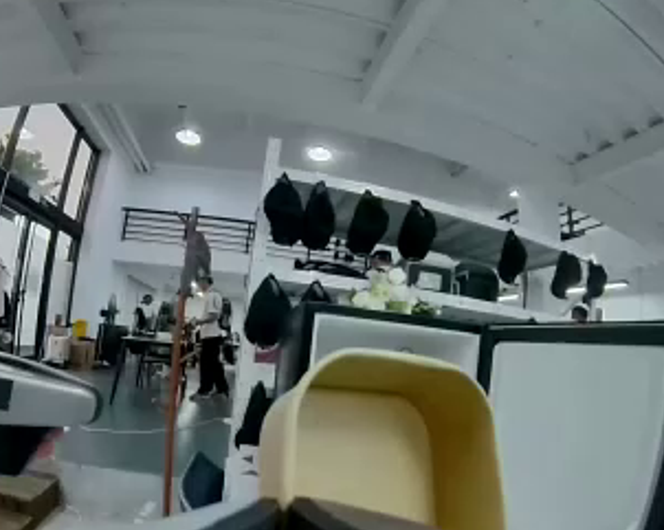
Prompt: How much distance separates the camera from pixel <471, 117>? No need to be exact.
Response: Its depth is about 2.43 m.

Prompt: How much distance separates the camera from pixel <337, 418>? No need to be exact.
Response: Its depth is about 0.14 m.

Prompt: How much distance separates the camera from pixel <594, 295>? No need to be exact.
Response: Its depth is about 1.73 m.

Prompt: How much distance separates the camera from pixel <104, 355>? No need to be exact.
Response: Its depth is about 4.64 m.

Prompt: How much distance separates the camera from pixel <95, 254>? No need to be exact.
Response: Its depth is about 5.20 m.

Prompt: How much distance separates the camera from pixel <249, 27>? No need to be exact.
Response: Its depth is about 1.79 m.

